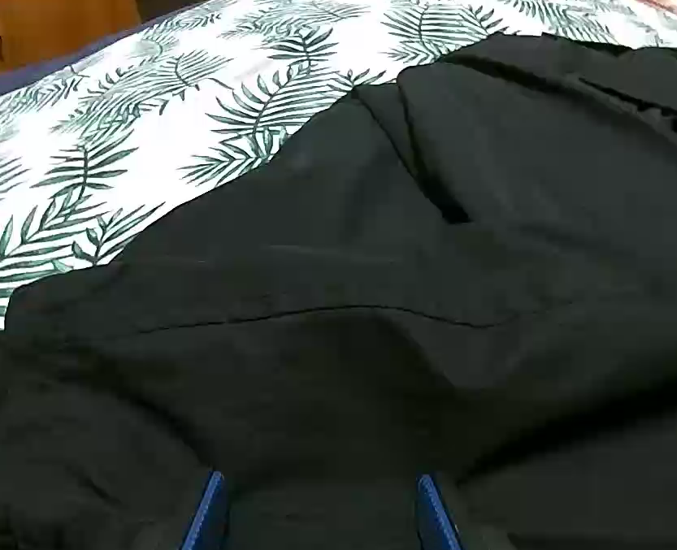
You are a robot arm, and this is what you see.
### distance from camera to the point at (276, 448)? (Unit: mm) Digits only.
130

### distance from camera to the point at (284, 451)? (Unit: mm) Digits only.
130

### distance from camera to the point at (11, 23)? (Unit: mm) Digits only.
845

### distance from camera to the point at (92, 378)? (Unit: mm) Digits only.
149

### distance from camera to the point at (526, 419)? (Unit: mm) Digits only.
129

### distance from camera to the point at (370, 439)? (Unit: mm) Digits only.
133

